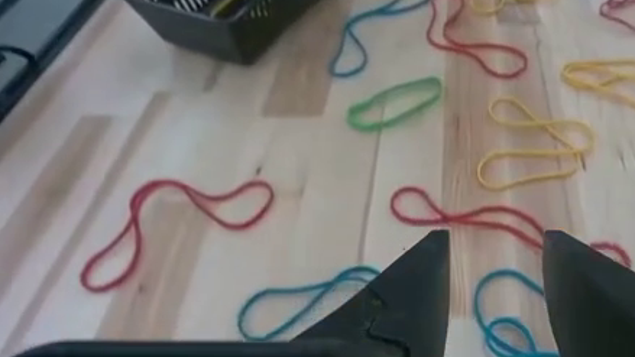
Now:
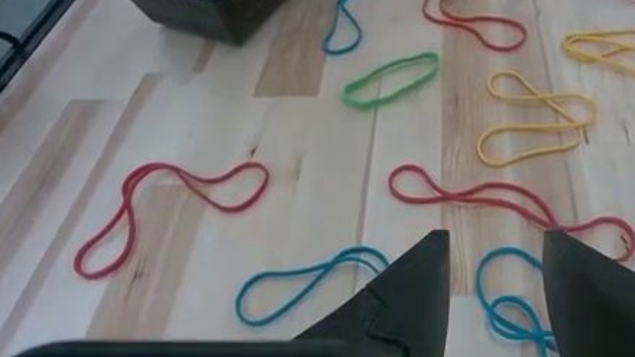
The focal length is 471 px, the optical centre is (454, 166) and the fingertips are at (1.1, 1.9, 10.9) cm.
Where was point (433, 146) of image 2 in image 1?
[434, 169]
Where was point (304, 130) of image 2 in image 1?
[309, 151]
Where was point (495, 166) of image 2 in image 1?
[495, 189]
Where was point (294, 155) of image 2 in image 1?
[298, 175]
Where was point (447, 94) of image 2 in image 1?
[449, 119]
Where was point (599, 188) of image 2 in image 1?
[595, 214]
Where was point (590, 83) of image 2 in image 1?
[588, 110]
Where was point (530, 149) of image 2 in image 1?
[528, 174]
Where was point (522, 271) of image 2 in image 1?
[519, 292]
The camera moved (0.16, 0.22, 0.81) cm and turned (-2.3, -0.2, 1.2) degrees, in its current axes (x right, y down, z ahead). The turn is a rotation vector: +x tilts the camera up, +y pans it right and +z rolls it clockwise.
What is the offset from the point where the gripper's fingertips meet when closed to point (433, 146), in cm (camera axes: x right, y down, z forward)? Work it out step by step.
In image 1: (434, 169)
Lens distortion: small
With the camera's turn undone = (434, 169) rotated by (2.3, 0.2, -1.2) degrees = (436, 150)
Disparity in y = 150 - 146 = 4 px, too small to triangulate
Depth by eye: about 30.0 cm
Right of the camera = (x - centre x) * depth / focal length = (433 - 454) * 30.0 / 471 = -1.3 cm
Down from the camera = (y - centre y) * depth / focal length = (146 - 166) * 30.0 / 471 = -1.3 cm
From the fingertips = (right, down, depth) - fingertips = (-1.3, -1.3, 30.0) - (1.1, 1.9, 10.9) = (-2.4, -3.2, 19.1) cm
Between the fingers? no
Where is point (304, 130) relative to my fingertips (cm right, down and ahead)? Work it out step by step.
In image 1: (309, 151)
Lens distortion: small
With the camera's turn undone = (309, 151) rotated by (2.3, 0.2, -1.2) degrees = (310, 135)
Disparity in x = 310 - 304 = 6 px, too small to triangulate
Depth by eye: about 30.9 cm
Right of the camera = (x - centre x) * depth / focal length = (304 - 454) * 30.9 / 471 = -9.8 cm
Down from the camera = (y - centre y) * depth / focal length = (130 - 166) * 30.9 / 471 = -2.4 cm
From the fingertips = (right, down, depth) - fingertips = (-9.8, -2.4, 30.9) - (1.1, 1.9, 10.9) = (-10.9, -4.3, 20.0) cm
Between the fingers? no
